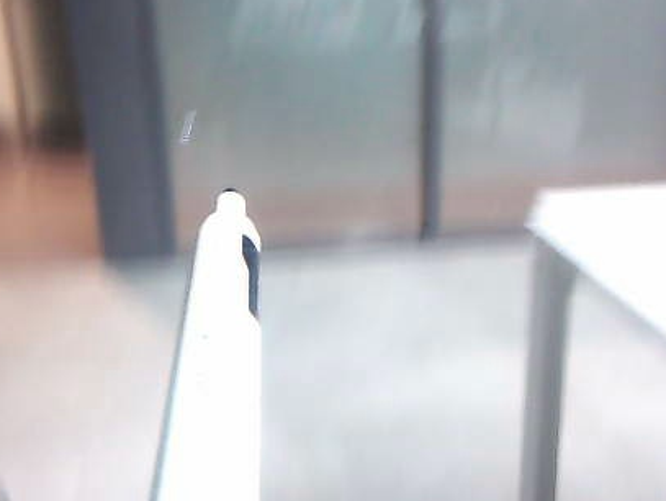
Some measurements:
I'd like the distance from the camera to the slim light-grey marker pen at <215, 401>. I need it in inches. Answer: 4.3 in
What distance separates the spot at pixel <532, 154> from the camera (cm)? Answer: 298.0 cm
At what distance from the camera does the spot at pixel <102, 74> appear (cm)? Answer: 247.1 cm
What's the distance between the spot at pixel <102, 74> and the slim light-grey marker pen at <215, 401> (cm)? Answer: 255.7 cm
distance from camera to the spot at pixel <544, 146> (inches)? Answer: 117.1 in
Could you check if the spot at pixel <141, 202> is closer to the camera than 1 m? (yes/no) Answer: no
